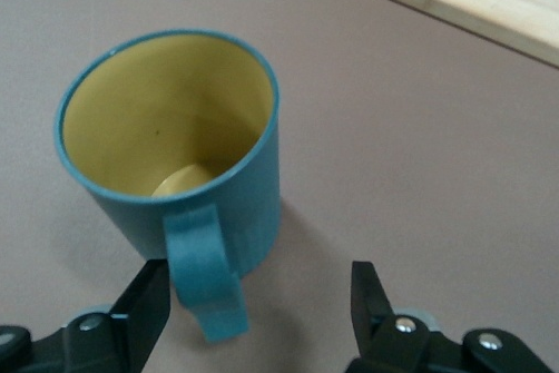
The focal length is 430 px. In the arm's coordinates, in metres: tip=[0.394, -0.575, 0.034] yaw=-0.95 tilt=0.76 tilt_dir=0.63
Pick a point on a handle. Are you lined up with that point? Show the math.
Handle: at (205, 288)
Where the gripper would land, going straight down: (266, 326)
Gap right in the picture ≈ -0.014 m
Gap up in the picture ≈ -0.007 m, ignoring height (the point only appears above the landing spot because of the viewpoint)
Picture right, in the arm's axes = (cos(yaw), sin(yaw)) = (cos(-0.95), sin(-0.95)) = (0.582, -0.813)
Picture up, in the arm's axes = (-sin(yaw), cos(yaw)) = (0.813, 0.582)
Move = gap right × picture right + gap up × picture up = -0.014 × (0.582, -0.813) + (-0.007) × (0.813, 0.582) = (-0.014, 0.007) m
Target = tip + move = (0.394, -0.575) + (-0.014, 0.007) = (0.380, -0.568) m
Length of the move = √((-0.014)² + 0.007²) = 0.016 m
Lined up (within 0.02 m)? 0.016 < 0.02, so yes
